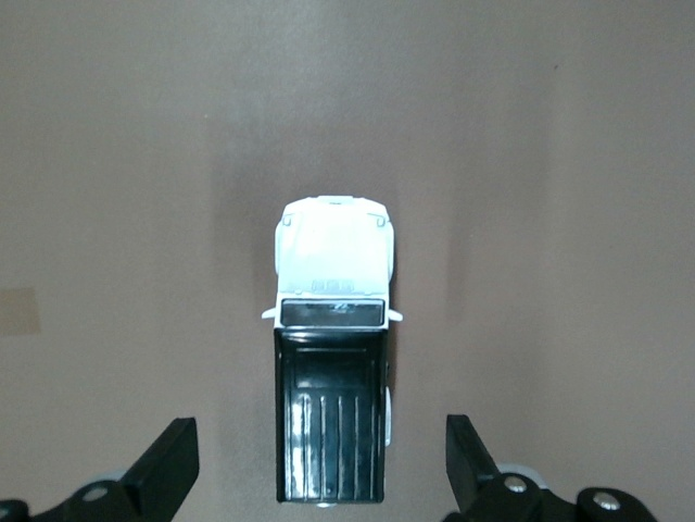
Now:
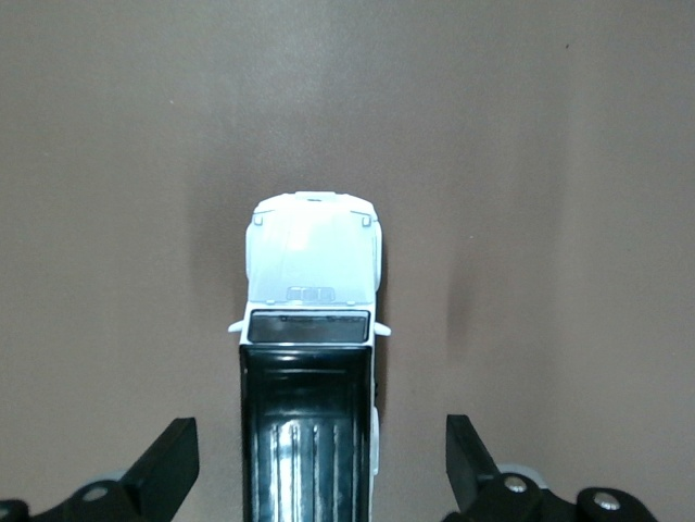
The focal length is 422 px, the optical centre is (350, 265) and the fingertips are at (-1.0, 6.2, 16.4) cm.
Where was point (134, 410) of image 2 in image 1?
[169, 391]
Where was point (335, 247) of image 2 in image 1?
[353, 244]
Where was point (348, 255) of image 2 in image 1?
[365, 251]
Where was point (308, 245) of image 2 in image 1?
[330, 243]
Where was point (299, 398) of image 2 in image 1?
[325, 374]
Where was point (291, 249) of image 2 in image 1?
[315, 246]
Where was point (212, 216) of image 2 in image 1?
[241, 217]
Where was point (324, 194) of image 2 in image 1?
[343, 198]
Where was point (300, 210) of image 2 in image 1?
[323, 212]
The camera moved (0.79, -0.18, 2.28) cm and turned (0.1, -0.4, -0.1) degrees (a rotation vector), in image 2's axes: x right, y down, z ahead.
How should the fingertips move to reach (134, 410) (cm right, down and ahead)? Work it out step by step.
Match in image 1: (169, 391)
Lens distortion: small
With the camera's turn undone = (169, 391) rotated by (-0.1, 0.4, 0.1) degrees = (172, 391)
Parallax in x = 172 - 134 = 38 px
Pixels from centre = 172 - 350 = -178 px
Depth = (focal length × move right - pixels from centre × move ahead) / parallax = (422 × 0.79 - (-178) × 2.28) / 38 = (333.38 - (-405.84)) / 38 = 739.22 / 38 = 19.5 cm
Right of the camera ≈ -10.2 cm
Down from the camera ≈ 6.7 cm
Offset = (right, down, depth) - fingertips = (-10.2, 6.7, 19.5) - (-1.0, 6.2, 16.4) = (-9.2, 0.5, 3.1) cm
Between the fingers? no
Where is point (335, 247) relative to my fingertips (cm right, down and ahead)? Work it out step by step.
Match in image 1: (353, 244)
Lens distortion: small
With the camera's turn undone = (353, 244) rotated by (-0.1, 0.4, 0.1) degrees = (356, 245)
Parallax in x = 356 - 335 = 21 px
Pixels from centre = 356 - 350 = 6 px
Depth = (focal length × move right - pixels from centre × move ahead) / parallax = (422 × 0.79 - 6 × 2.28) / 21 = (333.38 - 13.68) / 21 = 319.7 / 21 = 15.2 cm
Right of the camera = (x - centre x) × depth / focal length = (335 - 350) × 15.2 / 422 = -0.5 cm
Down from the camera = (y - centre y) × depth / focal length = (247 - 265) × 15.2 / 422 = -0.6 cm
Offset = (right, down, depth) - fingertips = (-0.5, -0.6, 15.2) - (-1.0, 6.2, 16.4) = (0.5, -6.8, -1.2) cm
Between the fingers? no
